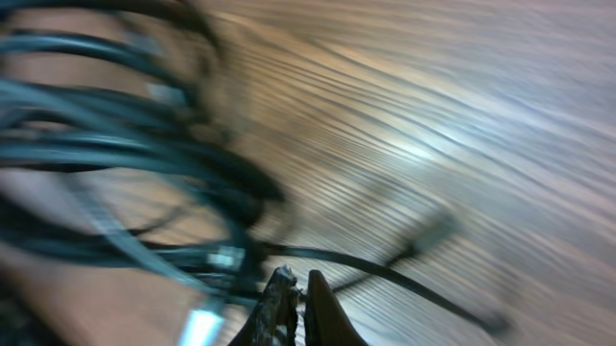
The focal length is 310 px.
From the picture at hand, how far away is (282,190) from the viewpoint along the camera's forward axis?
0.779 ft

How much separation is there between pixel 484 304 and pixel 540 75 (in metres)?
0.136

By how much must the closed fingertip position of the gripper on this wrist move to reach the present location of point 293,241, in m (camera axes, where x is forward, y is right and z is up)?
(0.138, -0.009, -0.017)

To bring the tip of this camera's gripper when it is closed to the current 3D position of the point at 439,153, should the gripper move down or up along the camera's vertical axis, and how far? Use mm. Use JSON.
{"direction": "up", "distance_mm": 46}

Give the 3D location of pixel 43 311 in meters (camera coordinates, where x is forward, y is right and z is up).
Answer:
(0.353, -0.299, -0.161)

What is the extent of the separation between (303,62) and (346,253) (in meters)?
0.142

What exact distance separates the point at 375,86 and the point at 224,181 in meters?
0.134

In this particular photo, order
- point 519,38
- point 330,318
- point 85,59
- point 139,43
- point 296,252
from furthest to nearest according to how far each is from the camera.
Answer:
point 85,59 → point 139,43 → point 296,252 → point 519,38 → point 330,318

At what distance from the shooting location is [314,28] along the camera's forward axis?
0.755 feet

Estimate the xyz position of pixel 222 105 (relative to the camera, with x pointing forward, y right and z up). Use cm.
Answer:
(26.1, -6.9, 5.6)

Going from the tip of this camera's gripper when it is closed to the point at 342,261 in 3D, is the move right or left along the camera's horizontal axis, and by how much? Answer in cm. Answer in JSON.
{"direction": "right", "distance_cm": 2.6}

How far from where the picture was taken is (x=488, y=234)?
0.602 ft

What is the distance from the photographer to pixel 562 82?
6.74 inches

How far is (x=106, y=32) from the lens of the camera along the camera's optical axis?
318mm

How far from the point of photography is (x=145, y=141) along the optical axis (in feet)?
0.771

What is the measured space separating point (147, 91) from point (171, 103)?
3.5cm

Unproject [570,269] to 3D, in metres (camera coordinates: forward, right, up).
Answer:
(0.168, 0.144, -0.053)

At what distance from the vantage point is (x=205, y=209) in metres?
0.265

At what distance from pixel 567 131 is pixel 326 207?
147 mm

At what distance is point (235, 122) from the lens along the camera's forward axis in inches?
10.06

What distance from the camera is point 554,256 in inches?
6.72

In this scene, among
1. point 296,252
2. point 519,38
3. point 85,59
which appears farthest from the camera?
point 85,59

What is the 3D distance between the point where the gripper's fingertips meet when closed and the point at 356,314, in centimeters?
13.9

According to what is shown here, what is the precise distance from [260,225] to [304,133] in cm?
8.0

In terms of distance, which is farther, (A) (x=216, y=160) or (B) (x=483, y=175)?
(A) (x=216, y=160)

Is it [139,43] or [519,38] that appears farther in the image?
[139,43]
